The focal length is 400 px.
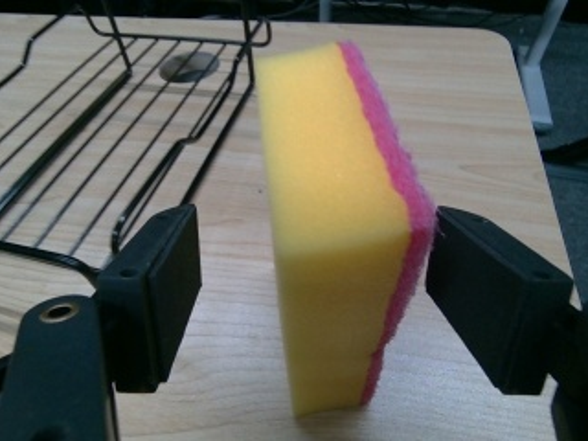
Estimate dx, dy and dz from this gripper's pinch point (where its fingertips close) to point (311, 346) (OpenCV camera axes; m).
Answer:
(-0.001, 0.025, -0.012)

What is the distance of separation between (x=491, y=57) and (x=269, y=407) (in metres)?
0.30

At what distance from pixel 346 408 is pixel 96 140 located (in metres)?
0.23

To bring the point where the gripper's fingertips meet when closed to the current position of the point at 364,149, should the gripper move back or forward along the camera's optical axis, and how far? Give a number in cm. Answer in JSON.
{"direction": "back", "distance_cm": 3.0}

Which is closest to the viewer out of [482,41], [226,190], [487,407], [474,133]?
[487,407]

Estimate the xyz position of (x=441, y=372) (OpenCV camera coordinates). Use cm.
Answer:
(5.9, 6.1, 16.1)

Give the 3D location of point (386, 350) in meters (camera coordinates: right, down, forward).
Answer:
(0.038, 0.054, 0.167)

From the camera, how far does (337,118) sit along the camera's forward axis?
3.54 inches

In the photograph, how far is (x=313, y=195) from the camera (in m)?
0.08

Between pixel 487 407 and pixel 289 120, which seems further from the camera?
pixel 487 407

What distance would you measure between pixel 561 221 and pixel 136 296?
117.3cm

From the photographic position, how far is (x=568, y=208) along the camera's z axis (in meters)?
1.04

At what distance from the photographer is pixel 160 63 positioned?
33.0 centimetres

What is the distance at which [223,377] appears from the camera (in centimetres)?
16.3

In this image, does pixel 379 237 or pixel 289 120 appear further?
pixel 289 120

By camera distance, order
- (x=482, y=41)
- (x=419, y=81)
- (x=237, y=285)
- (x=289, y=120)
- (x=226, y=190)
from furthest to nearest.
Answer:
(x=482, y=41) → (x=419, y=81) → (x=226, y=190) → (x=237, y=285) → (x=289, y=120)

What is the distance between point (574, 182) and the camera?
3.576ft

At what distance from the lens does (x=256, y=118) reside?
27.5 centimetres

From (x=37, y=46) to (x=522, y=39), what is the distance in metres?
1.73

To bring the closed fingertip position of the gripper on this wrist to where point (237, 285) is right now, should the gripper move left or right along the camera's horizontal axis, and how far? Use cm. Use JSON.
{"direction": "left", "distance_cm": 3.2}

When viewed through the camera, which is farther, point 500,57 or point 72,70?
point 72,70

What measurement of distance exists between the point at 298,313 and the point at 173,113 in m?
0.23

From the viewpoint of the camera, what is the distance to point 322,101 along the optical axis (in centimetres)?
9.5

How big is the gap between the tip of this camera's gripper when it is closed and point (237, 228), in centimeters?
10.6

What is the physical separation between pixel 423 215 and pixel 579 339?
1.21 inches

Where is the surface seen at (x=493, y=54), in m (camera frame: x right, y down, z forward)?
(0.154, -0.129, 0.313)

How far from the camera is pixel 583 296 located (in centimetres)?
88.4
